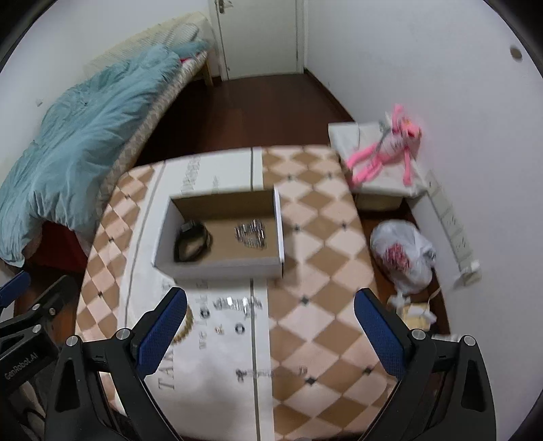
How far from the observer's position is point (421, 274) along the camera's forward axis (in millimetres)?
586

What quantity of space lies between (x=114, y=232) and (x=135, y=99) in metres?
0.581

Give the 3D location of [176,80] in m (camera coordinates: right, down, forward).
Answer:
(-0.557, -0.898, 0.923)

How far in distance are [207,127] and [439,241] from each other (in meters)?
1.521

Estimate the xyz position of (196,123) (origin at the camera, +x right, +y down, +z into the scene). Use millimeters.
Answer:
(-560, -816, 1371)

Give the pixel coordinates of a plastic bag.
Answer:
(404, 258)

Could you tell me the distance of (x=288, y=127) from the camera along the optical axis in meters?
1.261

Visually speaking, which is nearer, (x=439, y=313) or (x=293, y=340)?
(x=293, y=340)

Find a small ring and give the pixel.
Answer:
[240,328]

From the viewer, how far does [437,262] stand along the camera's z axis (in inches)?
24.55

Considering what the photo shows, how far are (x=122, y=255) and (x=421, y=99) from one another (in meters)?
1.045

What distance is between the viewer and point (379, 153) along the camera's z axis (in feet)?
2.423

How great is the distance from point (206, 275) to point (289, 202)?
196mm

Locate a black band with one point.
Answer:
(192,241)

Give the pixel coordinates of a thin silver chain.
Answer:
(238, 303)

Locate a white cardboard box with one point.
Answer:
(217,268)

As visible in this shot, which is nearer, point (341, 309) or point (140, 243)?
point (341, 309)

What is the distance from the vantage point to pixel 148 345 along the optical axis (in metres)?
0.063

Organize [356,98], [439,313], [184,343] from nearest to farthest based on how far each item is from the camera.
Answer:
[184,343] < [439,313] < [356,98]

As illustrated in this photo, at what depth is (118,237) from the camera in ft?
1.182

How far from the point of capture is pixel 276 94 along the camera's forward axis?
156.5cm

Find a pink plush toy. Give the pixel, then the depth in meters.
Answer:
(387, 149), 0.710 meters

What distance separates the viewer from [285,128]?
125.4 cm
